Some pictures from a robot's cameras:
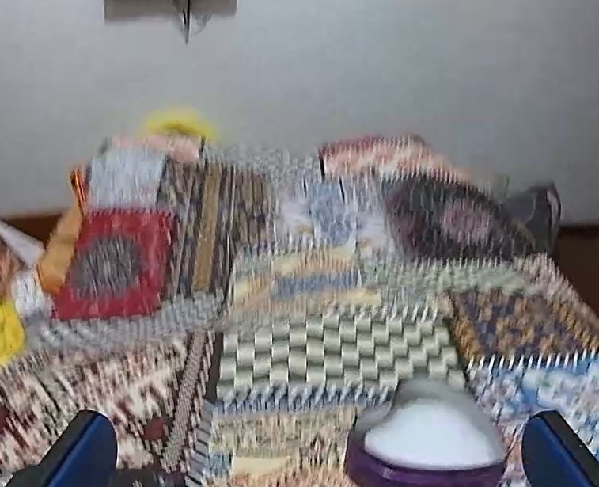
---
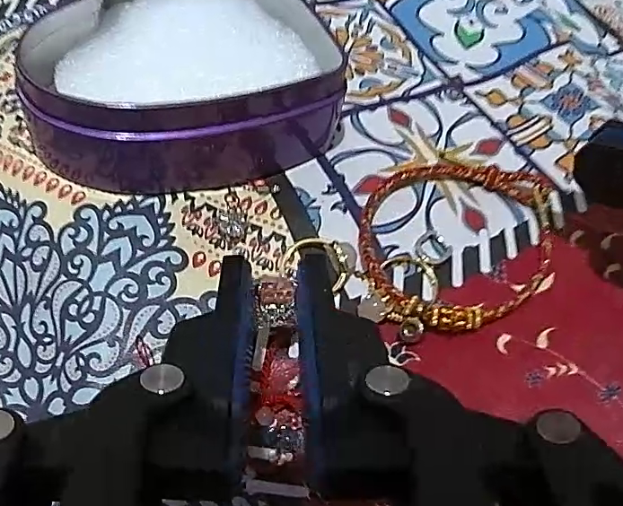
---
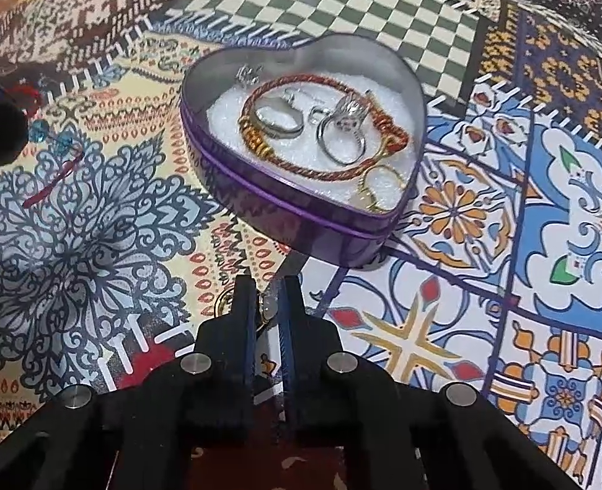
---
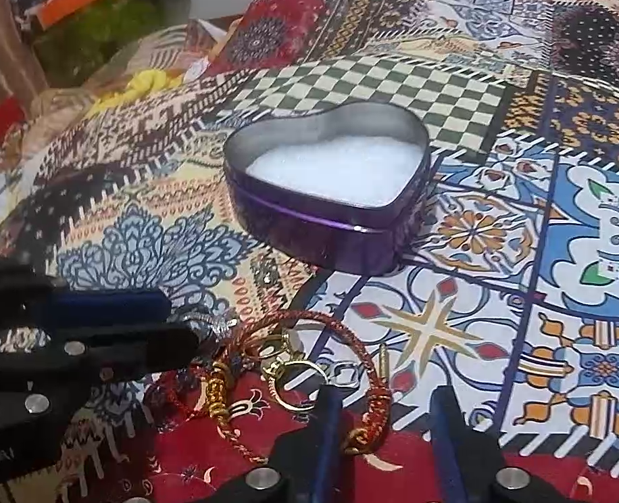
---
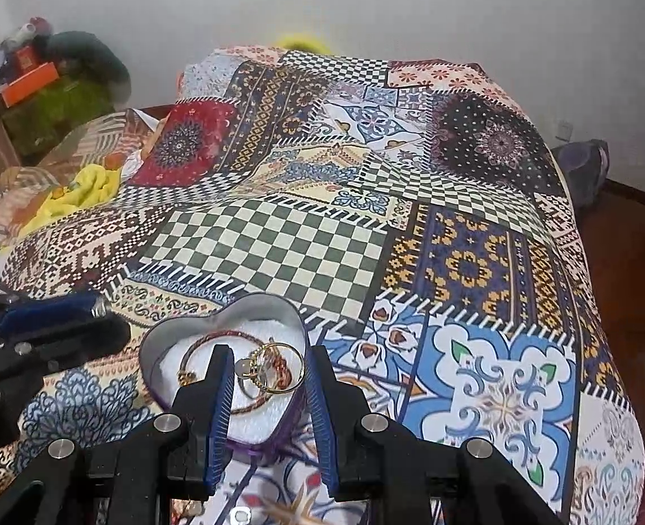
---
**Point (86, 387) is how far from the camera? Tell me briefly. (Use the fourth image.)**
Around 4.3 inches.

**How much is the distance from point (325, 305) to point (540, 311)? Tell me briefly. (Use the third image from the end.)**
The distance is about 3.6 inches.

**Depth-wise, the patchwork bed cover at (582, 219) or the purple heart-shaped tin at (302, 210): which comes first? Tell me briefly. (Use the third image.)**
The purple heart-shaped tin is the nearer one.

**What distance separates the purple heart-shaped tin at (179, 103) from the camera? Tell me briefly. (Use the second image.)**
About 5.4 inches from the camera.

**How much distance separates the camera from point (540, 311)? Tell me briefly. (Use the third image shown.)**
Somewhere near 5.3 inches.

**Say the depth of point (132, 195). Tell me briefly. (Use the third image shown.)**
Its depth is about 6.0 inches.

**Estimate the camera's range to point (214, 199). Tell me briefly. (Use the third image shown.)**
5.9 inches from the camera.

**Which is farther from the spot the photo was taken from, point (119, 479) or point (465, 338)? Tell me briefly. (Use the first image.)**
It's point (465, 338).

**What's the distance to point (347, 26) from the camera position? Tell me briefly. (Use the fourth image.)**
Close to 22.8 inches.

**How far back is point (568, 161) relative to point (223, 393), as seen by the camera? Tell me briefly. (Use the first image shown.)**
Roughly 57.7 inches farther from the camera.

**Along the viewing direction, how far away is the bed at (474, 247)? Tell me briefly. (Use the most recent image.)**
Around 11.7 inches.

